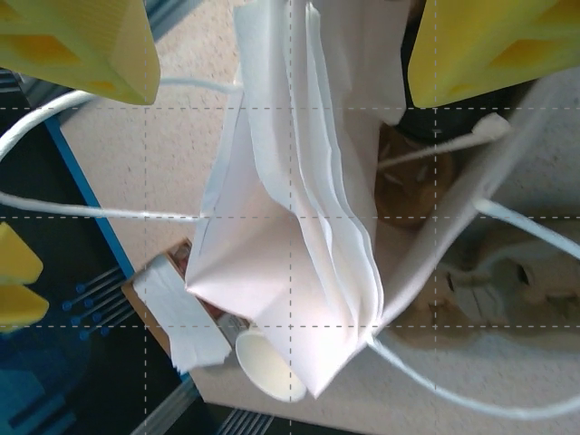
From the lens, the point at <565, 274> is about 0.30 meters away.
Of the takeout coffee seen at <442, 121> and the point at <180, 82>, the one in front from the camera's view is the takeout coffee seen at <442, 121>.
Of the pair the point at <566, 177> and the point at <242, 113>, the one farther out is the point at <566, 177>.
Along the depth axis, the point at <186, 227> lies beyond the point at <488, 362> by 0.20 meters.
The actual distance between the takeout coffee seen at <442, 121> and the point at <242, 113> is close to 0.14 meters.
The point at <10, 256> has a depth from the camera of 0.23 meters.
